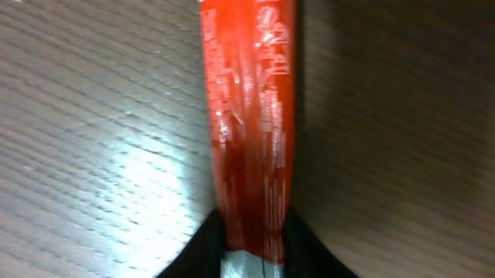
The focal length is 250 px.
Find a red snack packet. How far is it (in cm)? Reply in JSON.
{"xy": [248, 26], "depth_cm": 7.2}
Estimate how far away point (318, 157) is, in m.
0.092
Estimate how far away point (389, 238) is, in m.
0.099
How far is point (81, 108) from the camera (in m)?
0.089
